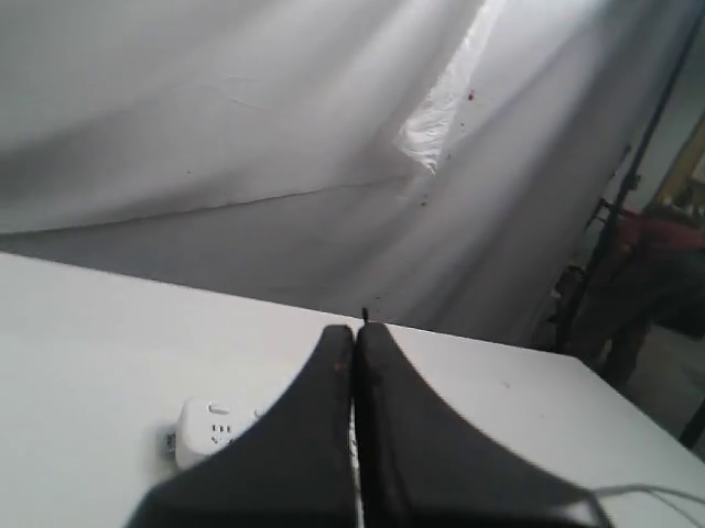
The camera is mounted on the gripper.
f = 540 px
Report the depth value at point (x=289, y=360). [centimetres] A rough figure will do. Use a full sentence.
In this image, the depth of point (x=289, y=360) is roughly 65 centimetres.

Are the camera and point (x=141, y=35) separated by more than 200 centimetres?
no

Can you tell me whether point (x=197, y=194) or point (x=55, y=508) is closer to the camera? Use a full sentence.
Measured from the camera, the closer of point (x=197, y=194) and point (x=55, y=508) is point (x=55, y=508).

What's the spatial distance between point (x=141, y=35) and point (x=289, y=360)? [centimetres] A rough figure will do. Use a full sentence.
The 3D distance between point (x=141, y=35) and point (x=289, y=360) comes to 54 centimetres.

From where this photo was taken, how far away is point (x=394, y=108)? [centimetres] A rough figure will do. Use a full sentence.
The distance from the camera to point (x=394, y=108) is 105 centimetres.

Camera-to-point (x=684, y=17) range? [centimetres] A rough figure will do. Use a full sentence.
Seen from the camera, point (x=684, y=17) lies at a depth of 124 centimetres.

